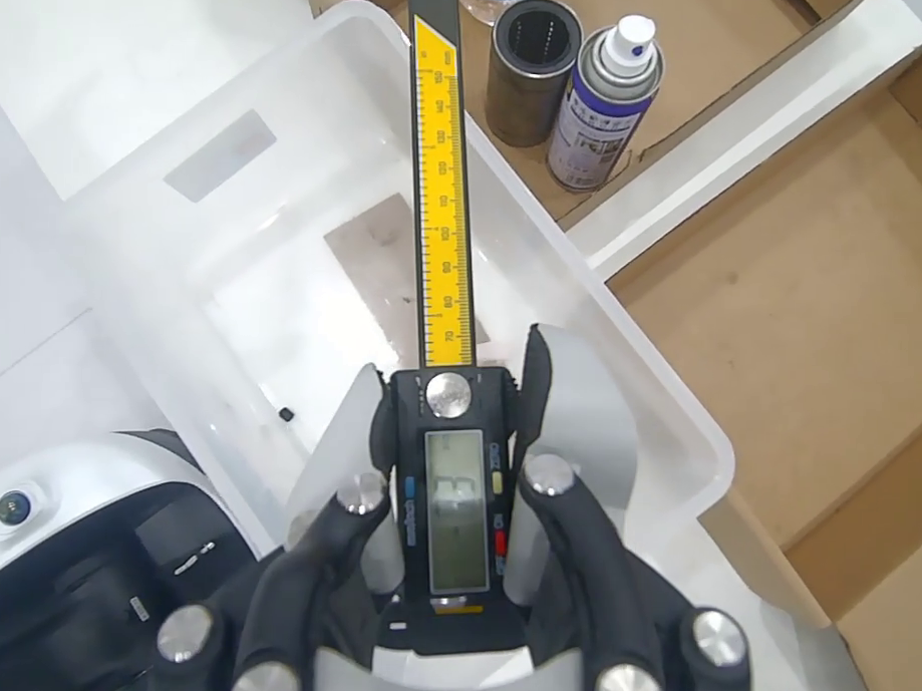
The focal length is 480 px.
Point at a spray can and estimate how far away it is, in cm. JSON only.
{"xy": [616, 76], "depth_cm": 22.2}
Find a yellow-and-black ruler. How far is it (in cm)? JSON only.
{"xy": [446, 326], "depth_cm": 12.7}
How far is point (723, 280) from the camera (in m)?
0.32
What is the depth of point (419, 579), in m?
0.11
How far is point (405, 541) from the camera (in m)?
0.11
